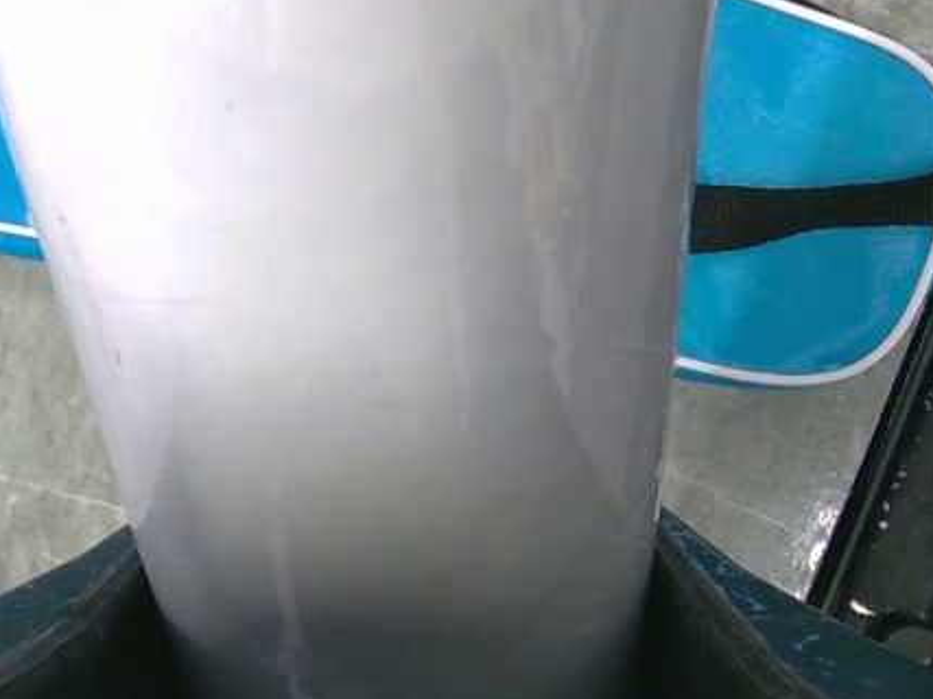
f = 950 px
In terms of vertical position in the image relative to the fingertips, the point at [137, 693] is further down.
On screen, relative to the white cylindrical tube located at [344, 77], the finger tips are lower.
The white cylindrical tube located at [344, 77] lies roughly 97 mm from the fingertips.
